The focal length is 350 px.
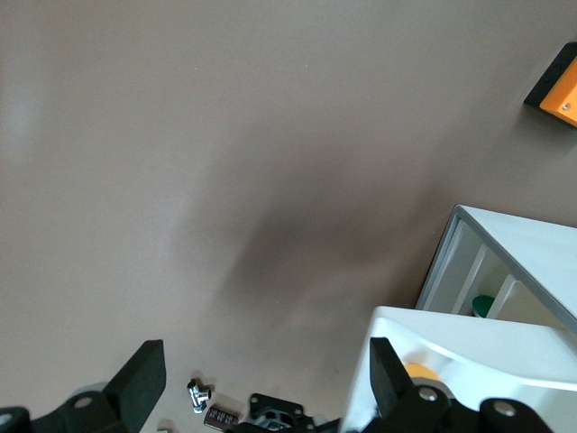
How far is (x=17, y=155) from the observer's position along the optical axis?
1.512 ft

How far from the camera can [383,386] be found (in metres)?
0.13

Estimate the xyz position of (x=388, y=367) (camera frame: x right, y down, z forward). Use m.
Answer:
(0.035, 0.053, 0.123)

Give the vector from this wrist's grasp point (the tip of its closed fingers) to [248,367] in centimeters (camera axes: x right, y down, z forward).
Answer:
(-6.4, 20.5, 45.0)

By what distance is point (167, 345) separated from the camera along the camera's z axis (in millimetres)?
600

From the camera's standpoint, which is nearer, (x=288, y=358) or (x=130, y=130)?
(x=130, y=130)

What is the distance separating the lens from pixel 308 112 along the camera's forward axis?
42.1 centimetres

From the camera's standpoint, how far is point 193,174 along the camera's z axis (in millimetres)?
462

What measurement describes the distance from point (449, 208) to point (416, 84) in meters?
0.17

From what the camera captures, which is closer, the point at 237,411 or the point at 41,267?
the point at 41,267

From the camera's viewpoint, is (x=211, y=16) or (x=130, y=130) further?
(x=130, y=130)

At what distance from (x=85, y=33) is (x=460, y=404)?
0.49 m

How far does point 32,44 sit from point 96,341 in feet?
1.53

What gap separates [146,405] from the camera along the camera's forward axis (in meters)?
0.13

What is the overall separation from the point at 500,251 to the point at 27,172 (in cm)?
59.1

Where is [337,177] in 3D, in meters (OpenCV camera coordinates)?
(0.061, -0.053, 0.454)

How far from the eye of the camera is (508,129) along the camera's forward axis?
16.40 inches

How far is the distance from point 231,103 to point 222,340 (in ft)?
1.27

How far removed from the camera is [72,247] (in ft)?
1.71

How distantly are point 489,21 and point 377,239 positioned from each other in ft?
0.93

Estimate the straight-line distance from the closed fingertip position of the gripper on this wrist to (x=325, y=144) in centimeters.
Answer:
31.7

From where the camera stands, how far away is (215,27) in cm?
38.5

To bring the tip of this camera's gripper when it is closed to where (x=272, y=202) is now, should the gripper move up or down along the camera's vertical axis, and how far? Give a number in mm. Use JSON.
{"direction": "up", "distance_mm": 81}

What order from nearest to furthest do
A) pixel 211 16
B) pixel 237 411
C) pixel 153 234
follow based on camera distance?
1. pixel 211 16
2. pixel 153 234
3. pixel 237 411

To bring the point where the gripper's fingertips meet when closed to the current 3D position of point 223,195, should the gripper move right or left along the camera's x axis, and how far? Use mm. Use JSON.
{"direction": "left", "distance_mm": 81}

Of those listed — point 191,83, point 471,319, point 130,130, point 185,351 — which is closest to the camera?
point 471,319

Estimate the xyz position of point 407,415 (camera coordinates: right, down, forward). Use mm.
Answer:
(32, 54, 94)
